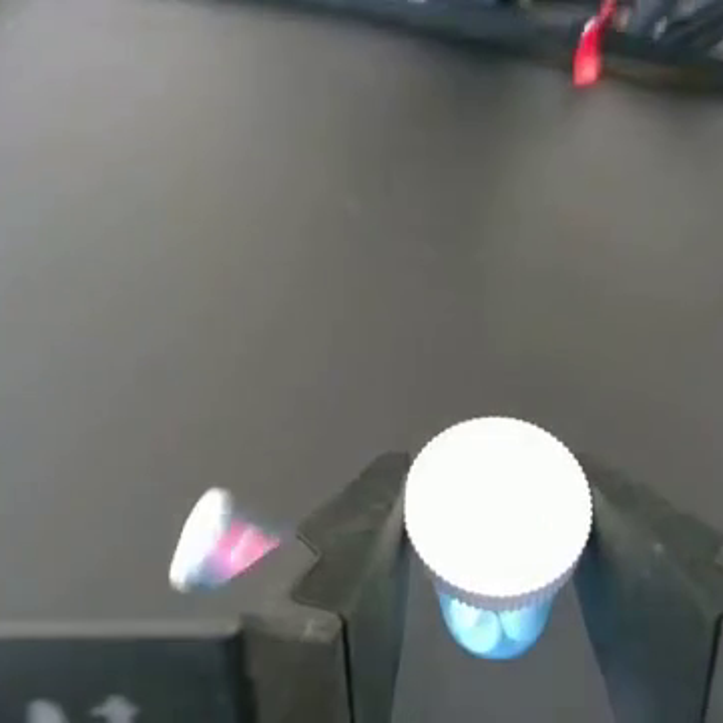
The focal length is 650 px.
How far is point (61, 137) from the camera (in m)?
0.38
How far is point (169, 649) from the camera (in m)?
0.04
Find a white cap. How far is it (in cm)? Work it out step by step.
Pixel: (497, 485)
Edges: (498, 418), (498, 609)
Apparent size = 609 − 418 = 191 px
Real size ≈ 2.7 cm
Distance from the camera = focal length × real size ÷ apparent size = 650 × 2.7 ÷ 191 = 9.2 cm
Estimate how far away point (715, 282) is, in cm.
33.9
